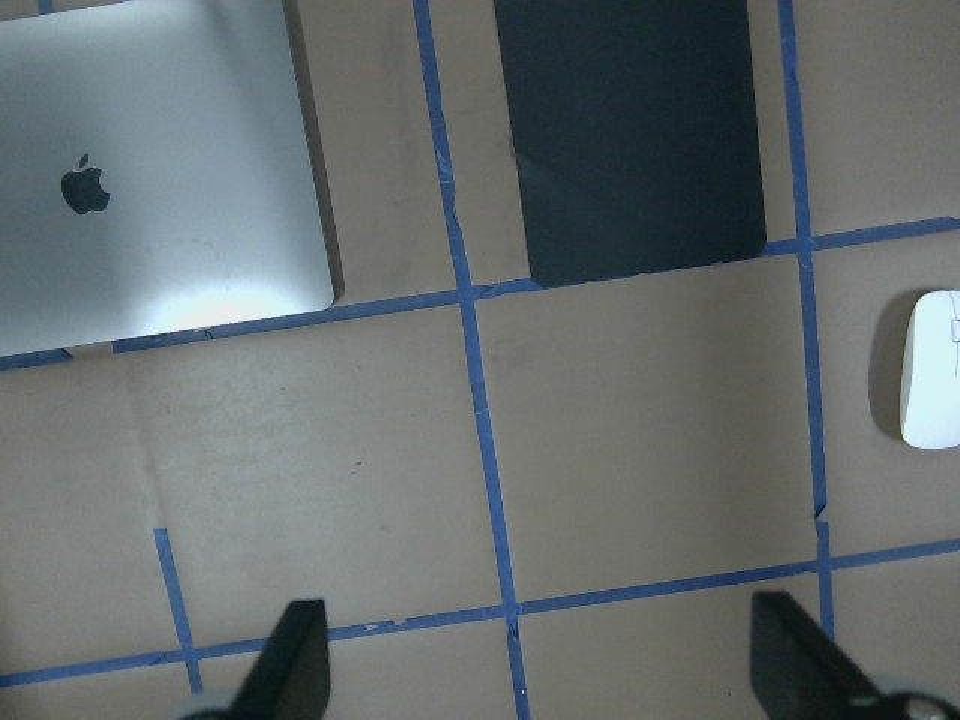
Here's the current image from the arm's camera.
Input: Estimate the straight-line distance from the gripper tips to the mouse. Use inches. Just the number.
Output: 17
